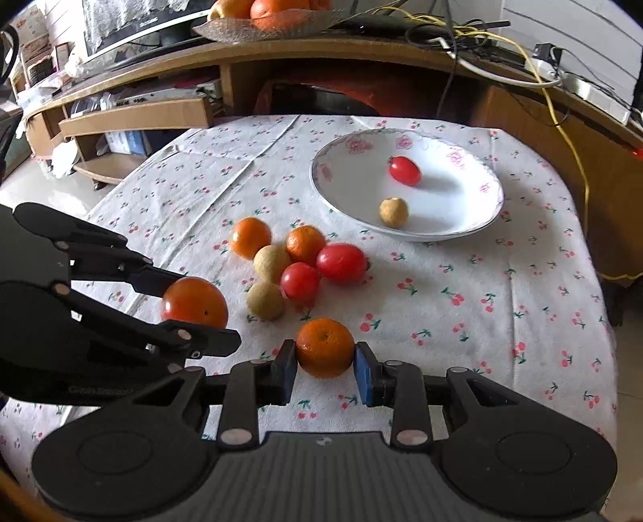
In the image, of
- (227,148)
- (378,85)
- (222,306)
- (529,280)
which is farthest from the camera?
(378,85)

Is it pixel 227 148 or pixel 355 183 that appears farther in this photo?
pixel 227 148

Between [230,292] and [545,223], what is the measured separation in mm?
319

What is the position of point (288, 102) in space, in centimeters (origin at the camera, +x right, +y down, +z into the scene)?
(-6.1, -30.8, 45.5)

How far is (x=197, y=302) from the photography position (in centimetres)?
15.7

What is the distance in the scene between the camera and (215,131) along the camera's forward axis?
0.415 meters

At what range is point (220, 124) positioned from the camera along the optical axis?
429mm

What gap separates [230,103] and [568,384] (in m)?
0.576

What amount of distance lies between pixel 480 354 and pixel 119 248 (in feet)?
0.793

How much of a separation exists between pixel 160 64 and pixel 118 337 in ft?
1.619

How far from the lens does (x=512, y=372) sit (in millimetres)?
167

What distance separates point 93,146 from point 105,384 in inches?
41.81

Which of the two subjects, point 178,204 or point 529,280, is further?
point 178,204

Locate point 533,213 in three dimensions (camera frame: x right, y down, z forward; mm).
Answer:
(229, -71, 263)

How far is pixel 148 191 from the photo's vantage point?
0.314 metres

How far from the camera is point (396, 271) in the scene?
0.743 feet

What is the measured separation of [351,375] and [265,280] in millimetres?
90

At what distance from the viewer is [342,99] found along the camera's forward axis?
0.441m

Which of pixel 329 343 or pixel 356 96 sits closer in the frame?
pixel 329 343

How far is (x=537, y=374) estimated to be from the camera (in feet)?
0.532

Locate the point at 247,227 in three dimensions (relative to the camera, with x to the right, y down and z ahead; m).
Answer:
(-0.059, -0.039, 0.224)

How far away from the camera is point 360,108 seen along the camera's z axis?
43.4 centimetres

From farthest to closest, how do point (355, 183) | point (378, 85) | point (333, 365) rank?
point (378, 85)
point (355, 183)
point (333, 365)
